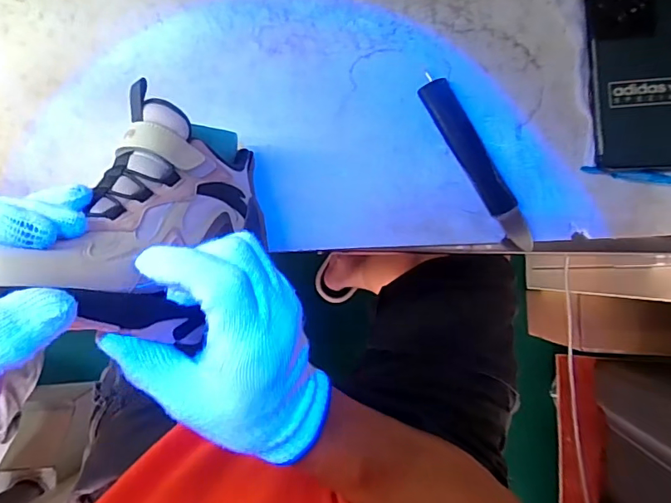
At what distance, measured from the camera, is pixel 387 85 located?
439 millimetres

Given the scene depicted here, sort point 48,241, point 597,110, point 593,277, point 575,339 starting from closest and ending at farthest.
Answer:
1. point 48,241
2. point 597,110
3. point 593,277
4. point 575,339

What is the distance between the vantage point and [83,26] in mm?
458

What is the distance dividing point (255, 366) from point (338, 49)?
0.31 meters

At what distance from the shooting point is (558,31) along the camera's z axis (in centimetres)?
42.5

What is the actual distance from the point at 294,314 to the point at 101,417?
413mm

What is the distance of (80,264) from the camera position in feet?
0.84

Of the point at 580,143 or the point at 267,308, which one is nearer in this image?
the point at 267,308

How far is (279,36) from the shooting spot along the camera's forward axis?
1.448 feet

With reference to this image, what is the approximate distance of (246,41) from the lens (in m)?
0.44

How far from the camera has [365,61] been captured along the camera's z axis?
1.444ft

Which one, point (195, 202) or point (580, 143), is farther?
point (580, 143)

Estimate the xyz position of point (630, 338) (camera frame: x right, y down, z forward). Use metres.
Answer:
(0.493, 0.142, 0.838)

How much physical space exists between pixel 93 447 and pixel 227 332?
0.42 m

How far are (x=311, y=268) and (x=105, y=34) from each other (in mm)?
747

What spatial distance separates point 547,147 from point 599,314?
527 mm

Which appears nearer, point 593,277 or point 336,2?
point 336,2

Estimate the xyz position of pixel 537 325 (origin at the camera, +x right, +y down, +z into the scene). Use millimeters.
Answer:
(436, 157, 1075)

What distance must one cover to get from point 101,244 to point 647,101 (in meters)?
0.43

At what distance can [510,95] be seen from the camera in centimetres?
43.0

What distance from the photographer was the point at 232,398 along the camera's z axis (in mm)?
270

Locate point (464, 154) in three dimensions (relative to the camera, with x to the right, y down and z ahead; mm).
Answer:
(113, -87, 424)

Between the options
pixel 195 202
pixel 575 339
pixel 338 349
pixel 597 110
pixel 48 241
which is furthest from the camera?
pixel 338 349
